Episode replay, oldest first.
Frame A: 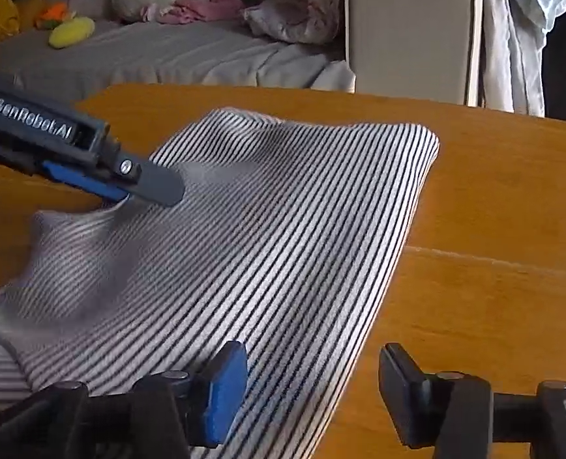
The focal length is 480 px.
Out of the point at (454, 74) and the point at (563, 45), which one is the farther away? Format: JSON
{"result": "point at (563, 45)"}
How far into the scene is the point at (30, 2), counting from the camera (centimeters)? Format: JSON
{"result_cm": 181.4}
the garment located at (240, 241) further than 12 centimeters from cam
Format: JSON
{"result": true}
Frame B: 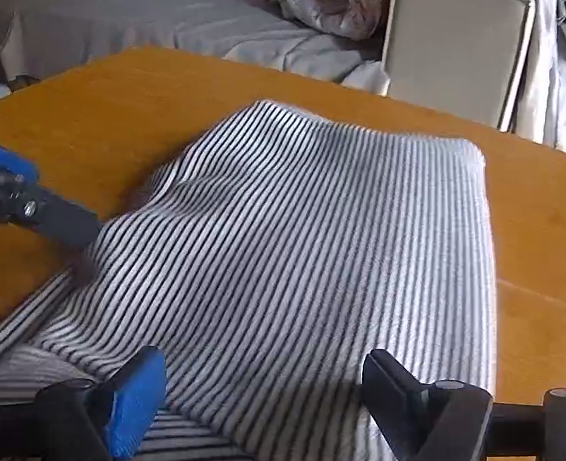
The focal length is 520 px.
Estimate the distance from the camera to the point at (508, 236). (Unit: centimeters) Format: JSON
{"result_cm": 33.6}
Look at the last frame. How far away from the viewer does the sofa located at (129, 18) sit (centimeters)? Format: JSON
{"result_cm": 117.2}
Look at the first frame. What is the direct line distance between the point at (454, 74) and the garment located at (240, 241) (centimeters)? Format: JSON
{"result_cm": 71.7}
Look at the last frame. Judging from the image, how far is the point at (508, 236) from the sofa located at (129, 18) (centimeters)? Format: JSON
{"result_cm": 111.4}
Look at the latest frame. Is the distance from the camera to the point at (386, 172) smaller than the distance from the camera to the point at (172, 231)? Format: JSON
{"result": false}
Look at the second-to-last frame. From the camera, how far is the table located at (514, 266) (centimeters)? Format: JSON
{"result_cm": 25.6}
